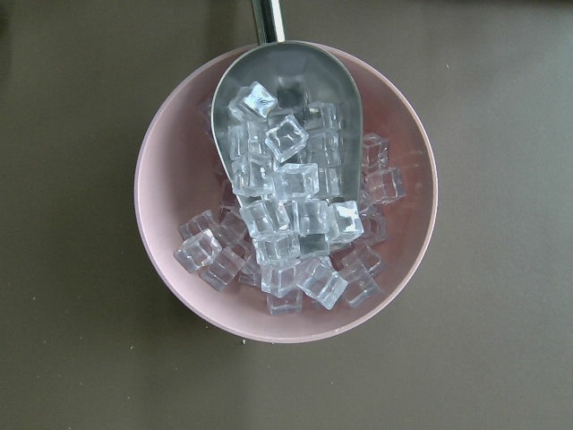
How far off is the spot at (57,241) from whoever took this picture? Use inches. That's 14.4 in.
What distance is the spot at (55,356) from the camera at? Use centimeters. The depth is 36.0 cm.
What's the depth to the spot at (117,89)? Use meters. 0.373 m, roughly.
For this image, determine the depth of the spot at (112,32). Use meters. That's 0.376 m.
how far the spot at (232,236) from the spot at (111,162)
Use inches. It's about 5.7 in.
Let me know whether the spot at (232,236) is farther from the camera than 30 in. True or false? false
